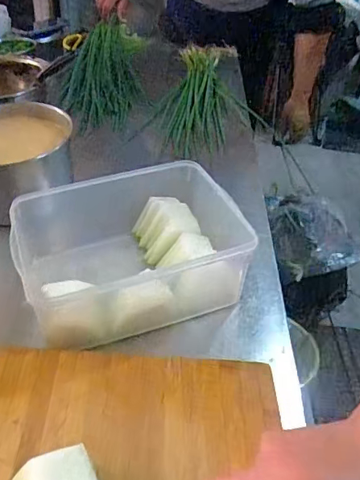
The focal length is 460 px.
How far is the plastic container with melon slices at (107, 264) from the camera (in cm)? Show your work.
Endpoints: (21, 283), (251, 225)
Real span ≈ 30.3 cm
Span in pixels = √((251 − 21)² + (283 − 225)²) = 237 px
Depth = focal length × real span ÷ span in pixels = 460 × 30.3 ÷ 237 = 58.8 cm
